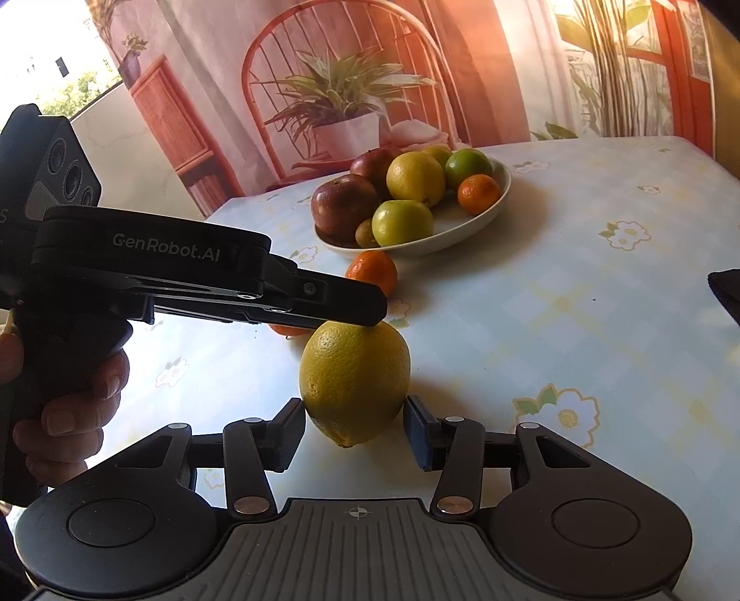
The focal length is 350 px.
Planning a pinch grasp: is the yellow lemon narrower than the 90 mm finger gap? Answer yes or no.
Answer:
yes
